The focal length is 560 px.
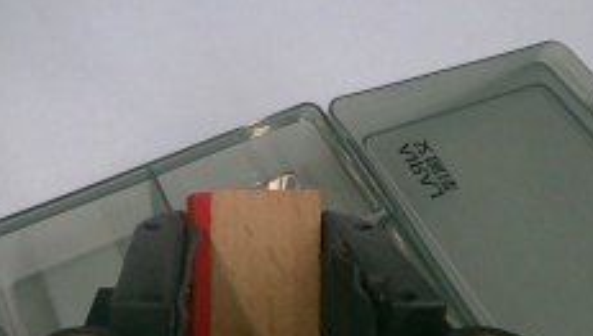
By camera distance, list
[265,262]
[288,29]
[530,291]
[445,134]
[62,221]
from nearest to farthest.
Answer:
[265,262] → [62,221] → [530,291] → [445,134] → [288,29]

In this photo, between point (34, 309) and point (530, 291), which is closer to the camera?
point (34, 309)

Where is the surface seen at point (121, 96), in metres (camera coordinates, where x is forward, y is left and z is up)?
(0.245, 0.078, 0.032)

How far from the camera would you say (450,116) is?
25.1 centimetres

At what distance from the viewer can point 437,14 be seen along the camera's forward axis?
0.301m

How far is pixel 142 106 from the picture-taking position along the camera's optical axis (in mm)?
244

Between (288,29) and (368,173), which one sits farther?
(288,29)

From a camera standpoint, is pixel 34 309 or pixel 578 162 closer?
pixel 34 309

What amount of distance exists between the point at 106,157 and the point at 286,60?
0.097 meters

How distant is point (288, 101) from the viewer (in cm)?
25.8

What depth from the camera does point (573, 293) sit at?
0.226 meters

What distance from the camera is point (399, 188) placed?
8.78 inches

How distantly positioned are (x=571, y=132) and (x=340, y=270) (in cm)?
21.7

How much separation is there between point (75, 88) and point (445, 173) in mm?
162

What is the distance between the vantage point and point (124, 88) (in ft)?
0.811

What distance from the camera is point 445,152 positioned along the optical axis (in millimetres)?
241

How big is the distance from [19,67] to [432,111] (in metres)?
0.184

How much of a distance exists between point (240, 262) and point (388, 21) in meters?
0.231

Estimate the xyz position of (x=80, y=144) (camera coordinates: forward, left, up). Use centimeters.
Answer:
(22.8, 9.2, 1.0)

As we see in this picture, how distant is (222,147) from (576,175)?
0.155 metres

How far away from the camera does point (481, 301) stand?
0.214 metres

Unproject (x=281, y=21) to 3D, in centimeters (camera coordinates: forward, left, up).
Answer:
(28.3, 0.9, 7.1)

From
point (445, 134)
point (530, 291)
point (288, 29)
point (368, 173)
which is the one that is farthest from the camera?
point (288, 29)
